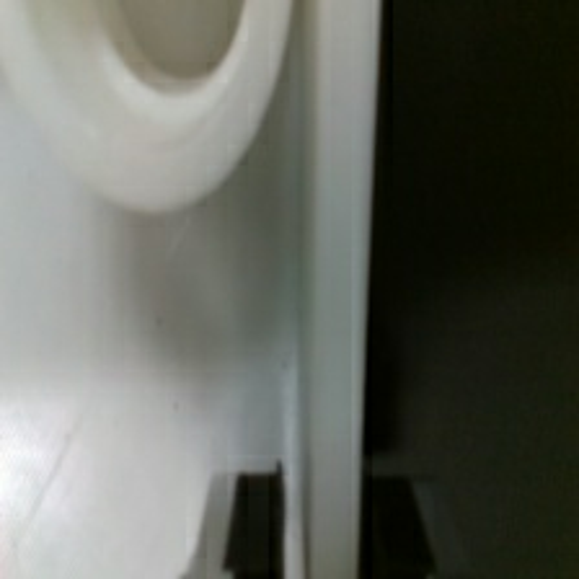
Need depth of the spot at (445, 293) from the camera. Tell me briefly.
Approximately 9 cm.
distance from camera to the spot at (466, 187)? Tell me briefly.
Roughly 9 cm.
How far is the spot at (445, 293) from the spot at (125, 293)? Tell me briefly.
7 cm or so.
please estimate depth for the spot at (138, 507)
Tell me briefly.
Close to 9 cm.
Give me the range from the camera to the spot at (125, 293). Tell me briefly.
Around 8 cm.
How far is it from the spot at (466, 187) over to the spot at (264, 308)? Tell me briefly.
They're about 4 cm apart.
